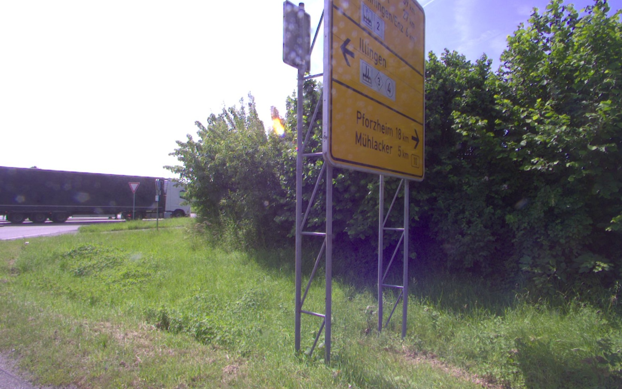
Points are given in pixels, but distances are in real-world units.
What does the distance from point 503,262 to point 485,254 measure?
879mm

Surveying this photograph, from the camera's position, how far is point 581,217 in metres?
5.96

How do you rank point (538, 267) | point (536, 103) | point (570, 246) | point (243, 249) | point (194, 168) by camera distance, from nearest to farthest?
point (570, 246)
point (538, 267)
point (536, 103)
point (243, 249)
point (194, 168)

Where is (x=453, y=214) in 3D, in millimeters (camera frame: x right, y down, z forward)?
(2761, 383, 7024)

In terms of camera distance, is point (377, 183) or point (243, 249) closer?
point (377, 183)

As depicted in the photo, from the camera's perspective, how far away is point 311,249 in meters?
10.2

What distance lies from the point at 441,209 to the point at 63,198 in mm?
31209

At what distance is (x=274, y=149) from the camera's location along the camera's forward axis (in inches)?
387

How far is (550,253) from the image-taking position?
243 inches

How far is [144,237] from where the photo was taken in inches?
683

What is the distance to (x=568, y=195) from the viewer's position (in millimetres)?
6561

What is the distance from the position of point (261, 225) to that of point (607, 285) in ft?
28.6

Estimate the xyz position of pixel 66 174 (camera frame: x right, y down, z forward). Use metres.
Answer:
(-19.30, -1.50, 29.57)

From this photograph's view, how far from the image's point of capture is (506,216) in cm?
713

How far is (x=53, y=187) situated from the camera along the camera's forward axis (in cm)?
2896

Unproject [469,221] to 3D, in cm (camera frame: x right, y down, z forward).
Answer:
(305, 50, 698)

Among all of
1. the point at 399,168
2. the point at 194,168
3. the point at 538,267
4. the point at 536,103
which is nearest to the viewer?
the point at 399,168

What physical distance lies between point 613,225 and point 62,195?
34.0m

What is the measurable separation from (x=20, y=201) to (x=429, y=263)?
102ft

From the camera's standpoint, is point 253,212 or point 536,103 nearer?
point 536,103

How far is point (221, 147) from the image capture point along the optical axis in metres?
10.0

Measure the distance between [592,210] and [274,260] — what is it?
6.87m

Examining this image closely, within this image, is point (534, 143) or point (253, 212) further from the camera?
point (253, 212)
